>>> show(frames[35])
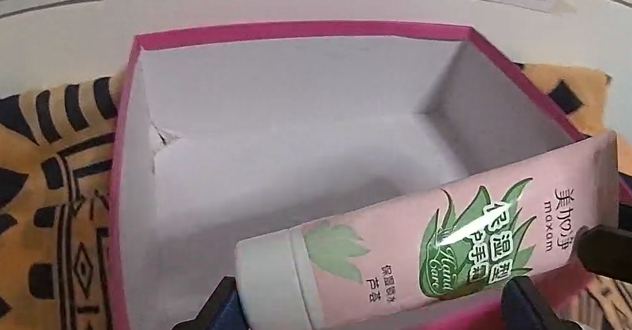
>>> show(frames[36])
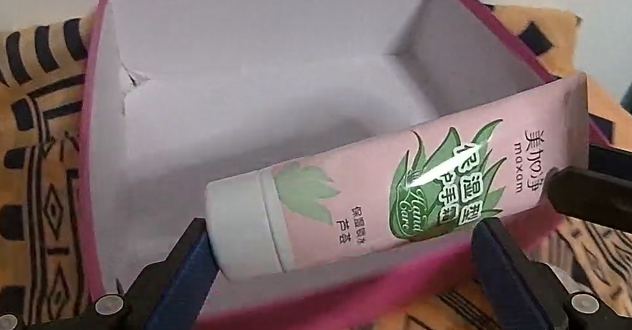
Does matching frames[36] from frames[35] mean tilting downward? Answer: yes
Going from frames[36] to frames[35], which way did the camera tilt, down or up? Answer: up
